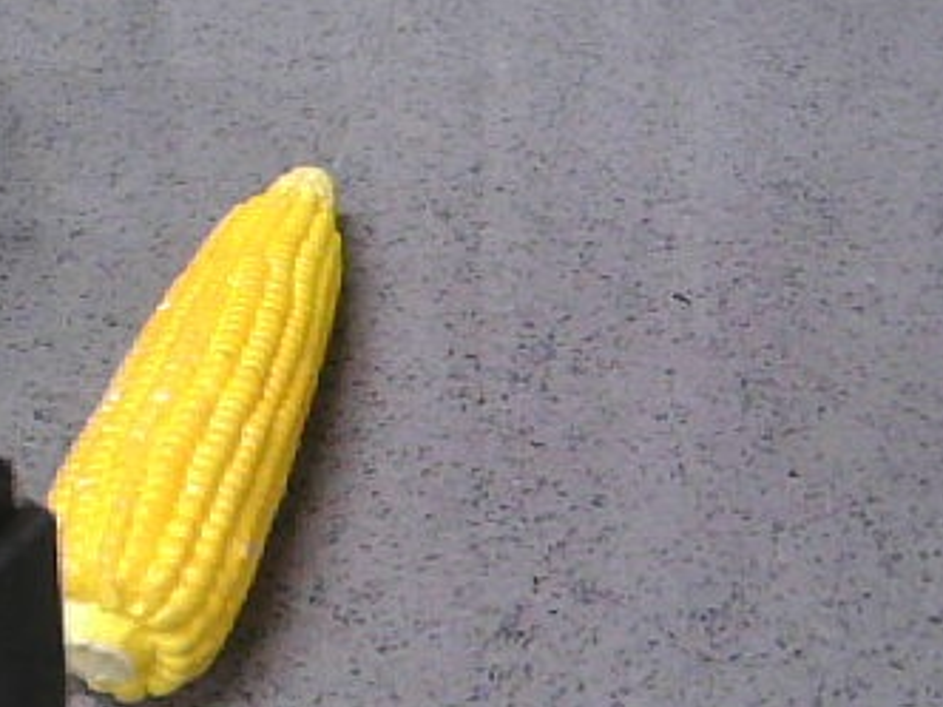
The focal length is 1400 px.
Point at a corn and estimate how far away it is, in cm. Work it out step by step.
Position in the image: (169, 486)
Opposite edges: (106, 395), (291, 458)
Apparent span = √((291 − 106)² + (458 − 395)²) = 195 px
Real span ≈ 4.8 cm
Distance from the camera = focal length × real span ÷ apparent span = 1400 × 4.8 ÷ 195 = 34.5 cm
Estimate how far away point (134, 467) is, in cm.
31.9
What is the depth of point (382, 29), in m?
0.575
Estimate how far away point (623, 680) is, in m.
0.333
